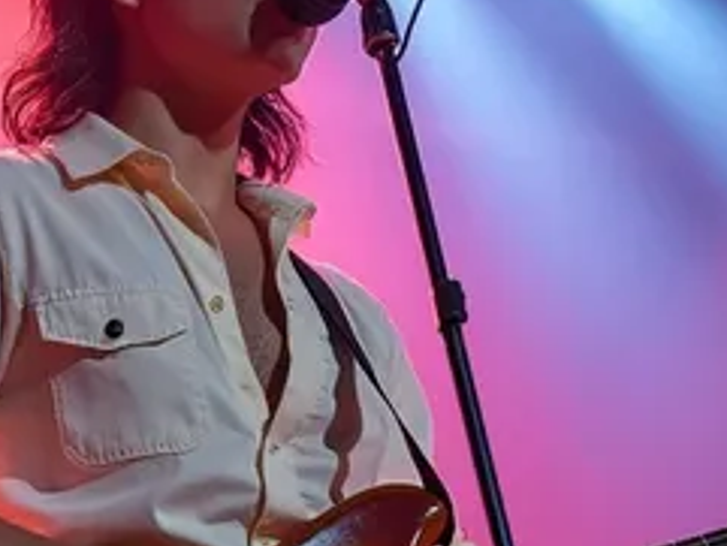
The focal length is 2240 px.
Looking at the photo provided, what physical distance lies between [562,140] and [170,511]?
7.72 meters

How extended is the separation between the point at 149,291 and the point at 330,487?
344 millimetres

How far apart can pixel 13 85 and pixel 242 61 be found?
480 millimetres

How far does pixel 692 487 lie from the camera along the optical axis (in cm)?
993

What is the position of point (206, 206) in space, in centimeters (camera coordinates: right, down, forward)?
(-22, -9, 318)

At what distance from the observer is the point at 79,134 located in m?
3.08

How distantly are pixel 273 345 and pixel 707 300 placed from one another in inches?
284

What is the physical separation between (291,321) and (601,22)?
7124 mm

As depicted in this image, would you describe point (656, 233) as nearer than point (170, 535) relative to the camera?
No

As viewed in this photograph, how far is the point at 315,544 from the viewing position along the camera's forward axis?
105 inches

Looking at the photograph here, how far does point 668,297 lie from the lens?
10068mm

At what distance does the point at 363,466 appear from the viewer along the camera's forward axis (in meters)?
2.96

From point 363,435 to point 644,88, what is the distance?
24.0 ft

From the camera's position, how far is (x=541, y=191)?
1029 cm

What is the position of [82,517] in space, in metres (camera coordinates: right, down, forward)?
(-0.34, 0.29, 2.67)

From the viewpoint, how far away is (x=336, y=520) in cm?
268

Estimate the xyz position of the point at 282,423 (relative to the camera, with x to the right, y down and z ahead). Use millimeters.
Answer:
(-104, 193, 2854)

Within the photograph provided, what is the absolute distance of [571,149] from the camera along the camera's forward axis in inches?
404

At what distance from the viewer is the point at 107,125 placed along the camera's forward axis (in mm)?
3101

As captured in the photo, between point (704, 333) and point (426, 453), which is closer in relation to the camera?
point (426, 453)
